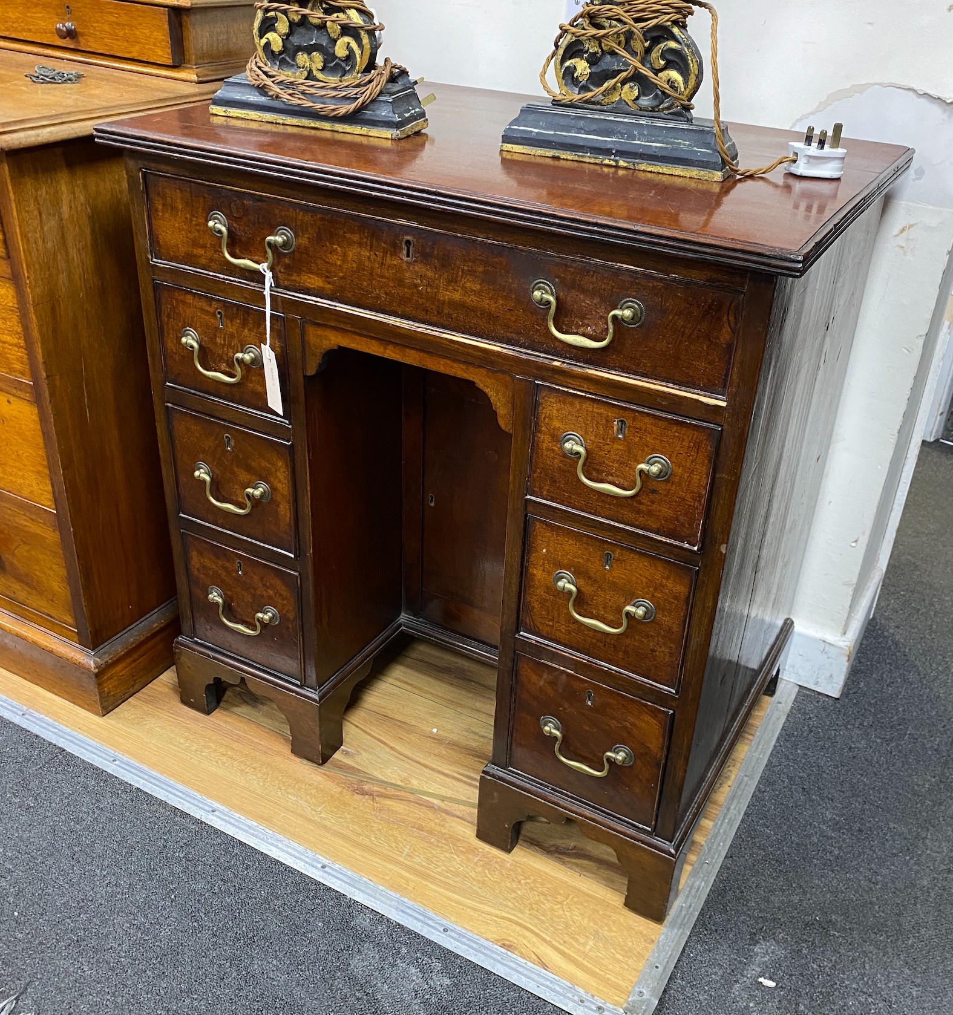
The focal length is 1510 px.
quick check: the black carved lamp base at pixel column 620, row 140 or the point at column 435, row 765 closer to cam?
The black carved lamp base at pixel column 620, row 140
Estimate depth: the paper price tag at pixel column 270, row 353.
1.57 m
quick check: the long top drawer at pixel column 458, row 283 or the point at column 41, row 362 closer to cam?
The long top drawer at pixel column 458, row 283
